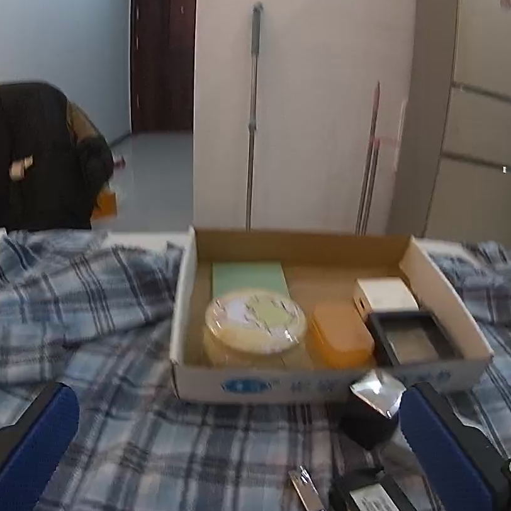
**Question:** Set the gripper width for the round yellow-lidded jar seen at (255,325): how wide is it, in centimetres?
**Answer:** Close to 6.8 cm.

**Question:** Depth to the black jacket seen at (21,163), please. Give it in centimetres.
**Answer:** Roughly 120.5 cm from the viewpoint.

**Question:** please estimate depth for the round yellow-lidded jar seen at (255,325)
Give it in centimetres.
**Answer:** It's about 25.4 cm away.

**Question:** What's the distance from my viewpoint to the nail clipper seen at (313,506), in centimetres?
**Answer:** Depth: 18.7 cm.

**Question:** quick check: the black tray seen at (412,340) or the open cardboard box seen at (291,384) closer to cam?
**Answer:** The open cardboard box is nearer the lens.

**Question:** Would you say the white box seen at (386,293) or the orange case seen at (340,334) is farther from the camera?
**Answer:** My answer is the white box.

